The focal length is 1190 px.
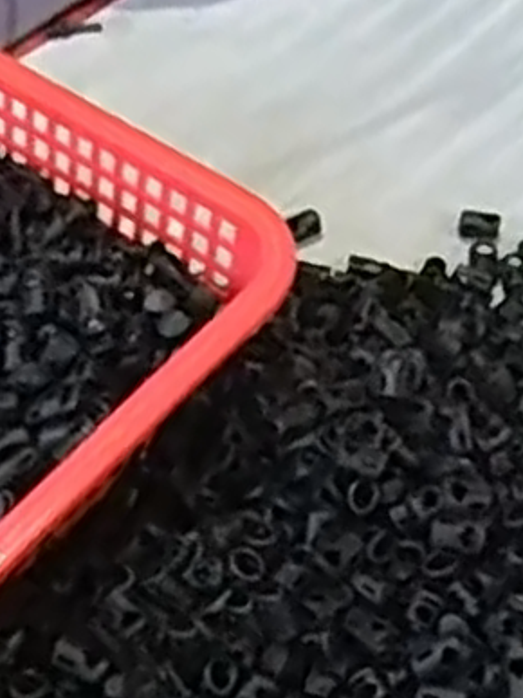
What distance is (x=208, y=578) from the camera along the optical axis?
418 millimetres

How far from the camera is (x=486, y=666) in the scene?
0.398 m

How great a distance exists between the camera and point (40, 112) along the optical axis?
53.2cm

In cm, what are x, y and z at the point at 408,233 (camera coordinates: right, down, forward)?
(7.1, -5.5, 57.2)

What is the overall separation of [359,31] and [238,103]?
0.270 feet

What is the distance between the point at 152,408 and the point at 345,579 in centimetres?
9.1

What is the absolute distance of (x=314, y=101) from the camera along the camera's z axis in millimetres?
630

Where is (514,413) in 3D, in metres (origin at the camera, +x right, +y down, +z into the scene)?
(0.100, 0.026, 0.466)

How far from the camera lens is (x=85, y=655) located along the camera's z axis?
414mm

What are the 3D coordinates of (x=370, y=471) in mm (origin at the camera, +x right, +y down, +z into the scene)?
(40, 45, 430)

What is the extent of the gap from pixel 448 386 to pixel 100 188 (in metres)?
0.176

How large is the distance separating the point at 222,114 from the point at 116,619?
0.308 meters

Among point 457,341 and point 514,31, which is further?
point 514,31

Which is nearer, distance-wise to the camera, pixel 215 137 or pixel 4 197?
pixel 4 197

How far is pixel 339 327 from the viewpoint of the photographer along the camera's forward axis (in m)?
0.503

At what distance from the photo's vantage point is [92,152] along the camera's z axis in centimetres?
52.1

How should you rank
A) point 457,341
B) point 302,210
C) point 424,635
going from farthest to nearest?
point 302,210, point 457,341, point 424,635

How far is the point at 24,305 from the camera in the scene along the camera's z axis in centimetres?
47.1

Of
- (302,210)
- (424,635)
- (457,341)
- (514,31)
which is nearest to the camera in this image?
(424,635)

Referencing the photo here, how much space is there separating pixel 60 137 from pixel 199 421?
0.499 feet

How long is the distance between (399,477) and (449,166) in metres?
0.222

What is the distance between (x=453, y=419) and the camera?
45.1cm

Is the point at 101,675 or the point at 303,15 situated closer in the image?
the point at 101,675
